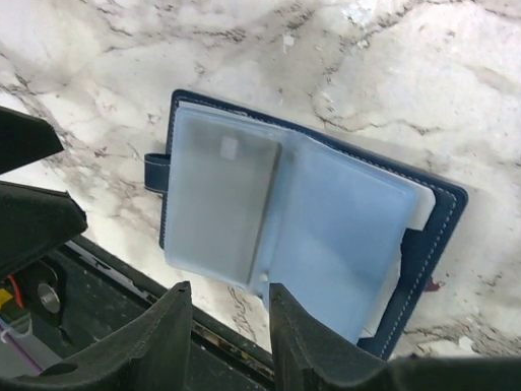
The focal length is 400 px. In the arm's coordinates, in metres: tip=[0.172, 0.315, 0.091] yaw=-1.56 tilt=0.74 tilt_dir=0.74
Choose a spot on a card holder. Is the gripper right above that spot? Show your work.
Card holder: pixel (272, 201)
Where the gripper would land: (298, 243)
Gap right in the picture: about -0.016 m
Gap up in the picture: about 0.018 m
Picture right, in the arm's axes = (cos(yaw), sin(yaw)) = (cos(-1.56), sin(-1.56)) = (0.011, -1.000)
Picture up, in the arm's axes = (-sin(yaw), cos(yaw)) = (1.000, 0.011)
Move = gap right * picture right + gap up * picture up = -0.016 * (0.011, -1.000) + 0.018 * (1.000, 0.011) = (0.018, 0.016) m
Target = tip + move = (0.172, 0.315) + (0.018, 0.016) = (0.190, 0.331) m
Length of the move = sqrt(0.018^2 + 0.016^2) = 0.024 m
Lined up (within 0.02 m)? 0.024 >= 0.02, so no
